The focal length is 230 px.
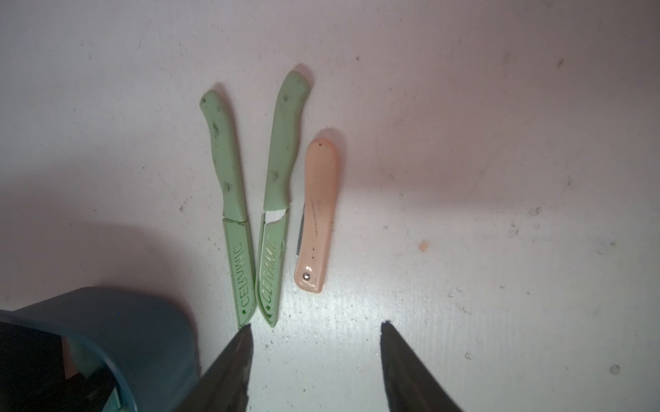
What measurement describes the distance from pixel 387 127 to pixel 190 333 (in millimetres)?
223

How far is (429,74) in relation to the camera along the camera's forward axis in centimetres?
14.3

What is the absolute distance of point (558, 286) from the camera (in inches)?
5.60

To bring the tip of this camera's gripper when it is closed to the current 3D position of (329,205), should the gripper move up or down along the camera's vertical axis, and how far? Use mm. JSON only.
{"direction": "up", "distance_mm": 51}

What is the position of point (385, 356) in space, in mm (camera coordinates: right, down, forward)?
(25, 54, 89)

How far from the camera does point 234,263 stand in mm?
185

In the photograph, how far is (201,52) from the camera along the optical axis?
0.17 m

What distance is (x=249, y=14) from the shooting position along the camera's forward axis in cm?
16.4

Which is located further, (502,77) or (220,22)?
(220,22)

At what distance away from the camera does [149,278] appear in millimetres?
213

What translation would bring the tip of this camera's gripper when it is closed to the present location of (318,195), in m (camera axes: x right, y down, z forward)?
(-0.002, -0.057, 0.064)

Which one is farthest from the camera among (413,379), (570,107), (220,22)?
(220,22)

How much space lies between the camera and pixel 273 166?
163mm

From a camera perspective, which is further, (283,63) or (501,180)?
(283,63)

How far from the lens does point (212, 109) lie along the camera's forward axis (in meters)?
0.17

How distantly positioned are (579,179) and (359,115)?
13.2 centimetres

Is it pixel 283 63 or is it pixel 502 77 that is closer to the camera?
pixel 502 77

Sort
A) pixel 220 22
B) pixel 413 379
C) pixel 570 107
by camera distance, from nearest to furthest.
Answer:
pixel 413 379 < pixel 570 107 < pixel 220 22

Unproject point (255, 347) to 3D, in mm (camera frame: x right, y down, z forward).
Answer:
(-22, 45, 78)

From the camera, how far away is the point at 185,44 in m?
0.18

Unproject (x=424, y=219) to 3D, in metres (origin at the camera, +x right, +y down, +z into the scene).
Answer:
(0.069, 0.008, 0.153)

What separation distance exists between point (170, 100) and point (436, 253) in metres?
0.23

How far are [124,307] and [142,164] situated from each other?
0.11 metres

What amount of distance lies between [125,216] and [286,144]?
0.557 ft

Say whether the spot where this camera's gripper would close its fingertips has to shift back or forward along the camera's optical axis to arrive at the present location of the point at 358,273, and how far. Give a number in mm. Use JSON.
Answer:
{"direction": "forward", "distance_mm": 73}

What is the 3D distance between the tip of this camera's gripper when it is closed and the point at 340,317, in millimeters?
87

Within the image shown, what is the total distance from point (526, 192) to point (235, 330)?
0.23 meters
